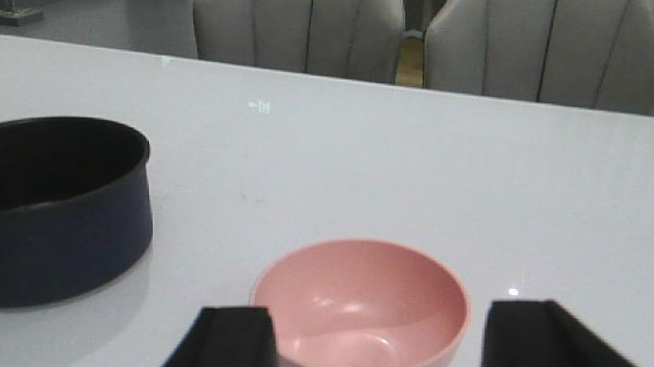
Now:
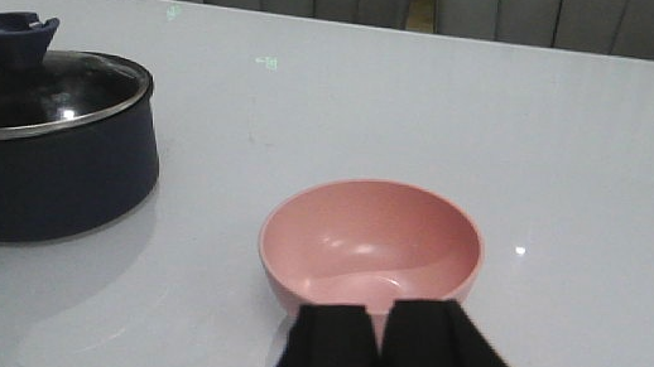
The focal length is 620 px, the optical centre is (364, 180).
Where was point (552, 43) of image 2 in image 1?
[537, 96]
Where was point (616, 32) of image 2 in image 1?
[600, 85]
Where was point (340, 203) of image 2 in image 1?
[330, 263]
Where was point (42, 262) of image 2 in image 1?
[34, 324]
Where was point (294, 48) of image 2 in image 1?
[287, 103]
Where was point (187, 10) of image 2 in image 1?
[181, 65]
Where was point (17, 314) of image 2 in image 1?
out of view
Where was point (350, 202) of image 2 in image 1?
[340, 261]
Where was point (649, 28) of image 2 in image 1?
[631, 82]
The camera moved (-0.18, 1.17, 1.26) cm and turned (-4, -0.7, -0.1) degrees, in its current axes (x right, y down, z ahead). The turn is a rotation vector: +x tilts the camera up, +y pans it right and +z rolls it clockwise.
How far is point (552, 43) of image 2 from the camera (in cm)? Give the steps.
Match in image 1: (537, 96)
Lens distortion: small
Without the rotation = (537, 96) rotated by (4, 0.7, 0.1) degrees = (548, 51)
Shift in y = 51 - 43 = 8 px, too small to triangulate
Depth ≈ 128.5 cm
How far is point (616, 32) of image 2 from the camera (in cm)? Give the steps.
Match in image 1: (600, 85)
Lens distortion: small
Without the rotation = (600, 85) rotated by (4, 0.7, 0.1) degrees = (612, 40)
Shift in y = 40 - 32 = 8 px, too small to triangulate
Depth ≈ 120.6 cm
